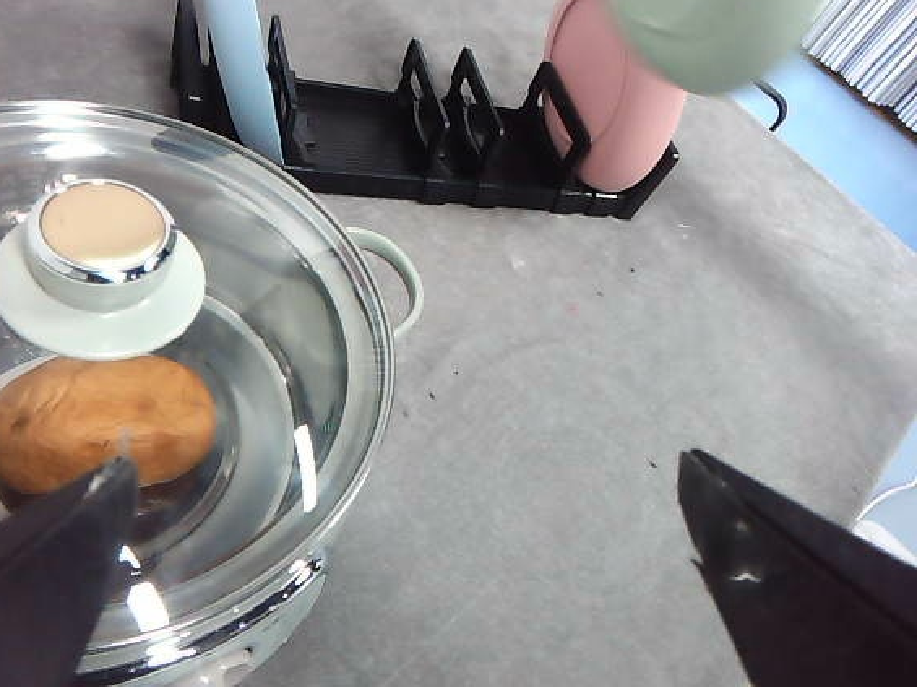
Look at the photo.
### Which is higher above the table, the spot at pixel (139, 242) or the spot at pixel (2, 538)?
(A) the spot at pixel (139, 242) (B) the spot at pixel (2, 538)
(B) the spot at pixel (2, 538)

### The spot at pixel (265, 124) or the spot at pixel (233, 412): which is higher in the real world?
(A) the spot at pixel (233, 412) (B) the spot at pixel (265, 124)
(B) the spot at pixel (265, 124)

